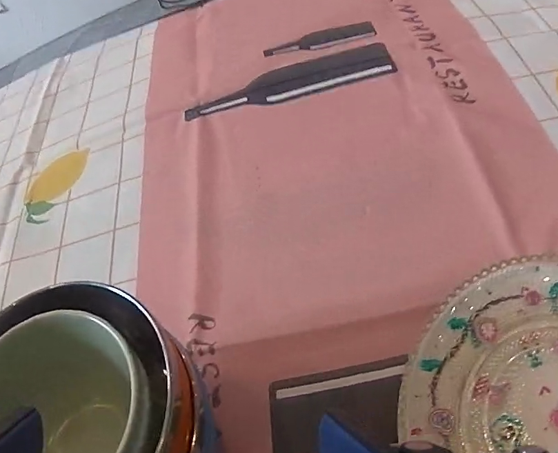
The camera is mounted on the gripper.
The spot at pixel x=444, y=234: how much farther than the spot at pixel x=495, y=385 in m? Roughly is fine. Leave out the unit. 0.07
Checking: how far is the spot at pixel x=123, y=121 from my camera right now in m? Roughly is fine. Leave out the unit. 0.43
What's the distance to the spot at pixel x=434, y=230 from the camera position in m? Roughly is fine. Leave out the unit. 0.29
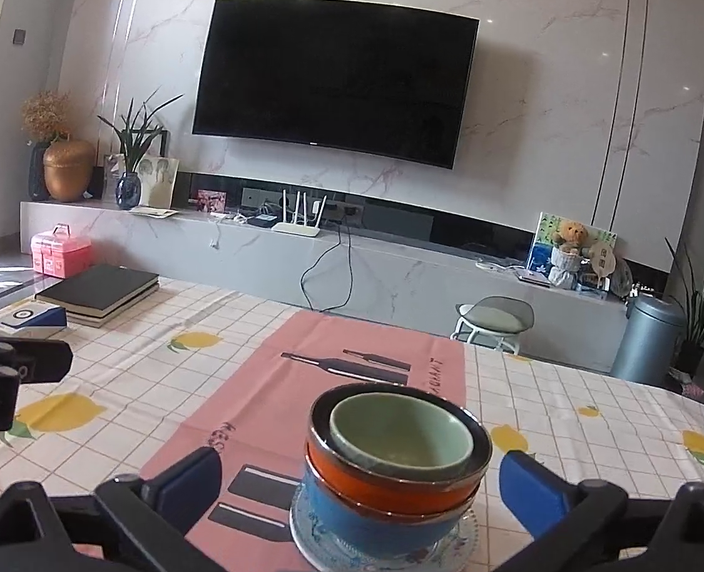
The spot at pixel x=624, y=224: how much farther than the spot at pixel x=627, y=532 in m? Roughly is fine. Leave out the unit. 1.81
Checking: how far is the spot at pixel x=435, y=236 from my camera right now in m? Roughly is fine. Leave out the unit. 2.09
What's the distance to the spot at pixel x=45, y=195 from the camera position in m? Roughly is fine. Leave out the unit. 2.16
